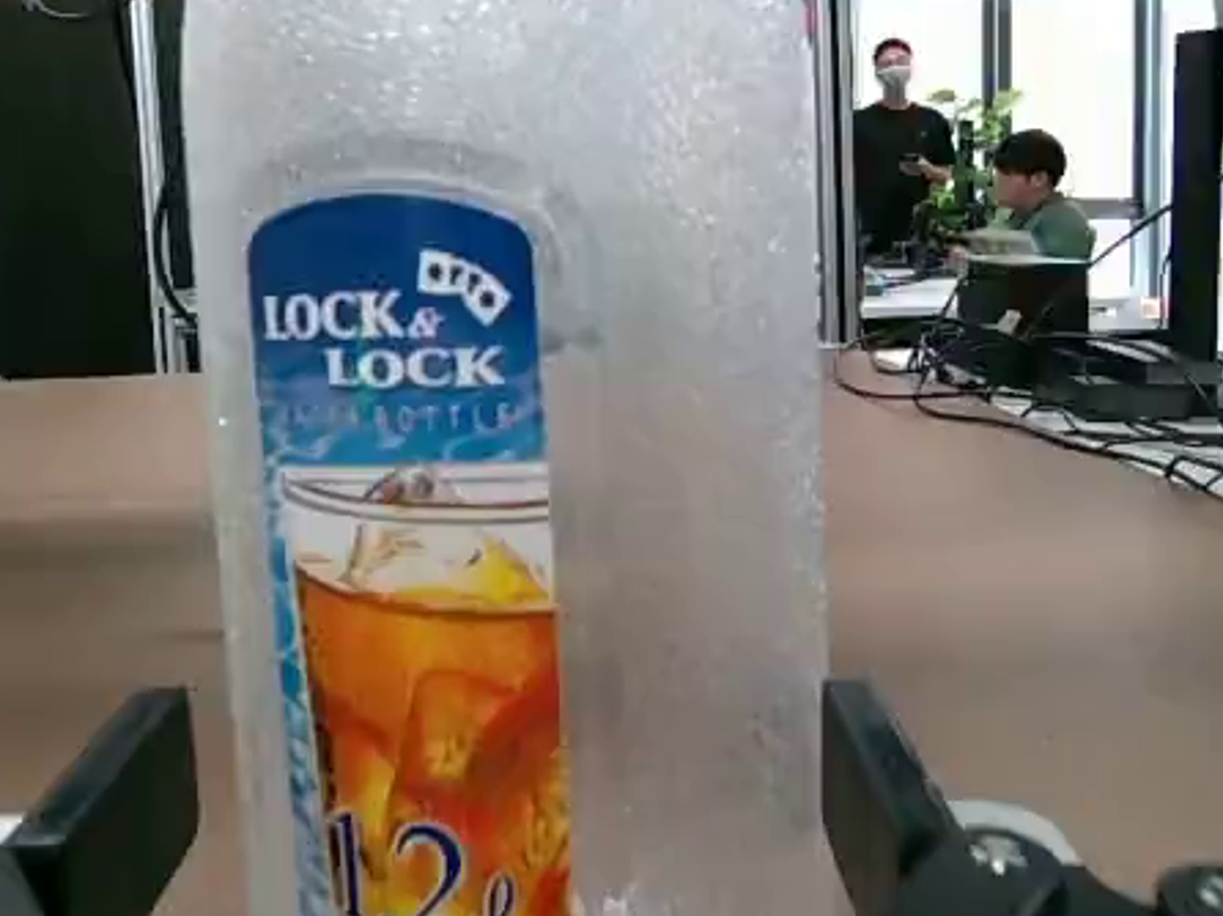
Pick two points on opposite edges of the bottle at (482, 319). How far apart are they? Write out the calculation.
True size ~ 8.0 cm
Endpoints: (203, 328), (814, 309)
Size in the image = sqrt((814 - 203)**2 + (328 - 309)**2) = 611 px
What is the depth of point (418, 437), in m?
0.119
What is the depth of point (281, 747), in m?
0.132
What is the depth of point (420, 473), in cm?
12.0
